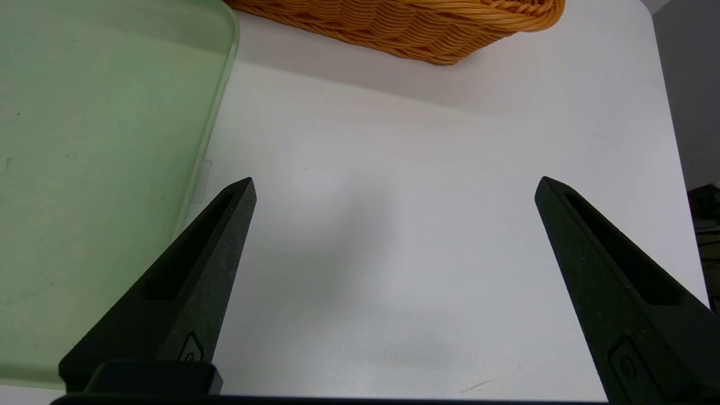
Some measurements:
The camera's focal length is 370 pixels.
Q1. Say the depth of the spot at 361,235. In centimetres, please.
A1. 25 centimetres

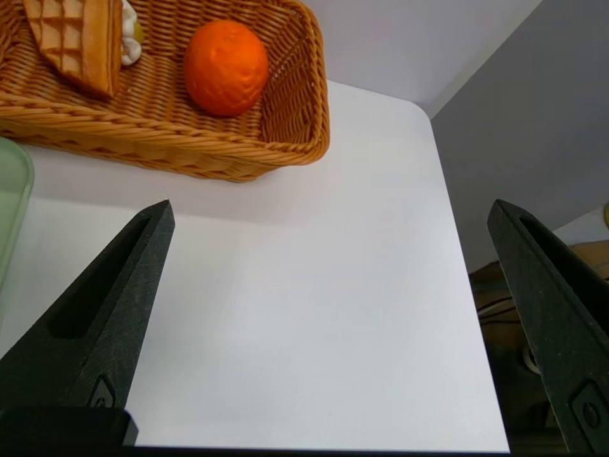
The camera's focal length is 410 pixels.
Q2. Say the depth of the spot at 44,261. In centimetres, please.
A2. 29 centimetres

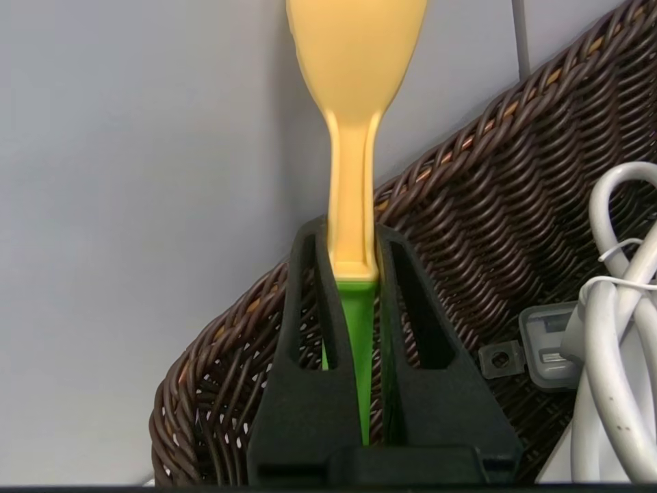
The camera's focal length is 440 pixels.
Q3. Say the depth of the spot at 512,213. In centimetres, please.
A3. 19 centimetres

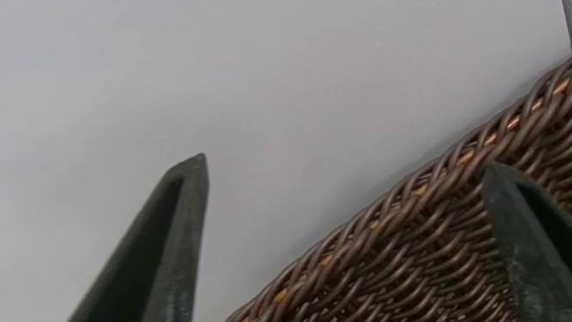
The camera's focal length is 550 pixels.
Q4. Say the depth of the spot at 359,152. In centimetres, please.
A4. 20 centimetres

